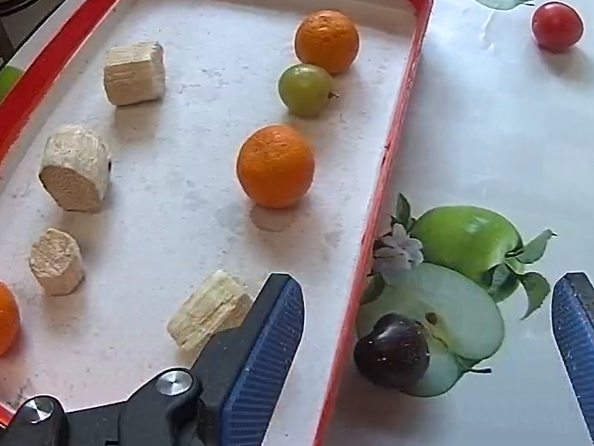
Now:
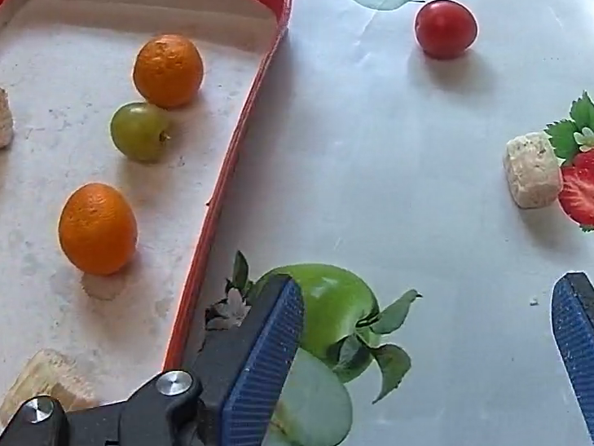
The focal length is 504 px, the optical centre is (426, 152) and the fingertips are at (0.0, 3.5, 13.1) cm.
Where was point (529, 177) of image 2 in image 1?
out of view
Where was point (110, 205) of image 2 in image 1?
[298, 142]
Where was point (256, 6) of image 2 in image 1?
out of view
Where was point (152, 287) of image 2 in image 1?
[322, 221]
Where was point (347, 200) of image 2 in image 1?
[489, 158]
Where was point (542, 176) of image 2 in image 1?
out of view
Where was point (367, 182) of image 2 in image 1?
[503, 144]
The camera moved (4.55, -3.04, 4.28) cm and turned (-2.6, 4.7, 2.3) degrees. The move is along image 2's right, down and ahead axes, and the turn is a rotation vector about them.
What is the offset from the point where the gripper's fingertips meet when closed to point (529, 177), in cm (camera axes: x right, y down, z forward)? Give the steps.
Match in image 1: out of view, so can't triangulate
Depth ≈ 21.6 cm
Right of the camera = (x - centre x) × depth / focal length = (529 - 426) × 21.6 / 504 = 4.4 cm
Down from the camera = (y - centre y) × depth / focal length = (177 - 152) × 21.6 / 504 = 1.1 cm
Offset = (right, down, depth) - fingertips = (4.4, 1.1, 21.6) - (0.0, 3.5, 13.1) = (4.4, -2.4, 8.5) cm
If I closed now, would that point be between the fingertips? no
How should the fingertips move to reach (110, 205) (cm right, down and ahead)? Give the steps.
Match in image 1: (298, 142)
Lens distortion: too large to triangulate
Depth ≈ 16.0 cm
Right of the camera ≈ -11.8 cm
Down from the camera ≈ 2.0 cm
Offset = (right, down, depth) - fingertips = (-11.8, 2.0, 16.0) - (0.0, 3.5, 13.1) = (-11.8, -1.5, 2.9) cm
If I closed now, would that point be between the fingertips? no
